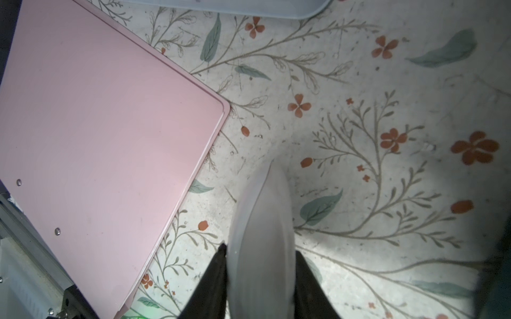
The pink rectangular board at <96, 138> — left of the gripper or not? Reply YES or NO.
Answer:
YES.
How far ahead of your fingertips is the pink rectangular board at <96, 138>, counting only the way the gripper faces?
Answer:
Approximately 115 millimeters.
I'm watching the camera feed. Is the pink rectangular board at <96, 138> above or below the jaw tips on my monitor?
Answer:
Above.
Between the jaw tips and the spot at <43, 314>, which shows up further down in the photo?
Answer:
The spot at <43, 314>.
